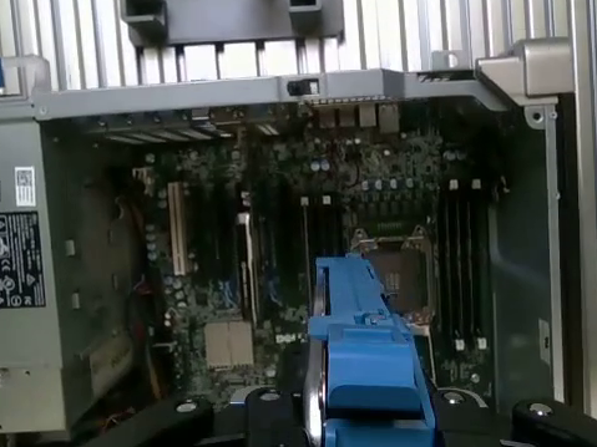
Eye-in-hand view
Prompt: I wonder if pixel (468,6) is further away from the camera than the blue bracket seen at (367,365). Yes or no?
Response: Yes

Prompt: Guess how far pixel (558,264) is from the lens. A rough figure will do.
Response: It's 0.31 m away.

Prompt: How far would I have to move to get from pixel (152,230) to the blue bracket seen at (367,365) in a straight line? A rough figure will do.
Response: I get 0.40 m.

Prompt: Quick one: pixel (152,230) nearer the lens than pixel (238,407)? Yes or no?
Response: No

